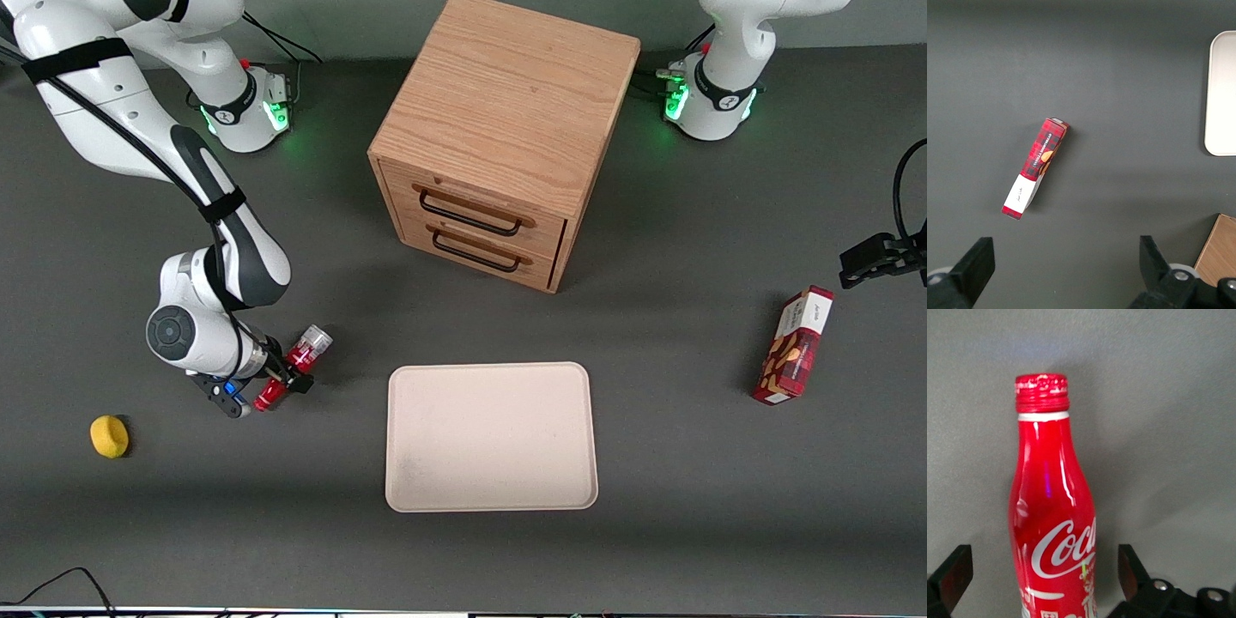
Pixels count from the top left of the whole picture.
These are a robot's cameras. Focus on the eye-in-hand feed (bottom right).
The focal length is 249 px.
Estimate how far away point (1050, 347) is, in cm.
14.3
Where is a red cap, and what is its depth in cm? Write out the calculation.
Pixel: (1041, 392)
Edge pixels: (1015, 395), (1067, 391)
Apparent span = √((1067 - 1015)² + (395 - 391)²) = 52 px
Actual span ≈ 2.5 cm
Distance = focal length × actual span / apparent span = 249 × 2.5 / 52 = 12.0 cm
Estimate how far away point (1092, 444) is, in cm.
15.9
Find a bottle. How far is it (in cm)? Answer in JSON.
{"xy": [1051, 515], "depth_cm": 11.9}
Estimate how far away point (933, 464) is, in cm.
16.4
